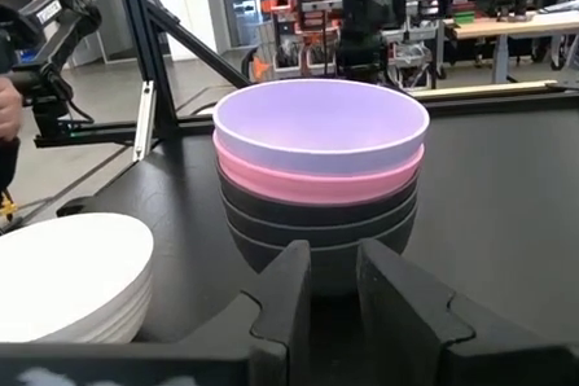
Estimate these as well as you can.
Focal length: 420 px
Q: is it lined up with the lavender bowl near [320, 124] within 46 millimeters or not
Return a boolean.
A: True
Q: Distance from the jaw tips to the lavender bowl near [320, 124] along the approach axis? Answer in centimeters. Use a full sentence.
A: The approach depth from the fingertips to the lavender bowl near [320, 124] is about 25.8 centimeters.
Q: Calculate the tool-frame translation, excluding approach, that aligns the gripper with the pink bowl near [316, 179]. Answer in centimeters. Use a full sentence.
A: The alignment correction needed for the pink bowl near [316, 179] in the gripper's frame is 0.4 centimeters right and 2.4 centimeters down.
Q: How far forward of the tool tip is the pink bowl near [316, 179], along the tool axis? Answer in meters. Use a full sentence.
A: The forward offset of the pink bowl near [316, 179] from the gripper's fingertips along the gripper's axis is 0.127 meters.
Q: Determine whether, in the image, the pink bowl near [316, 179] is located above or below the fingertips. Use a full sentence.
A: The pink bowl near [316, 179] appears above the fingertips in the image.
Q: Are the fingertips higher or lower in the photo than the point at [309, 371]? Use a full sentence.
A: The fingertips are higher in the photo.
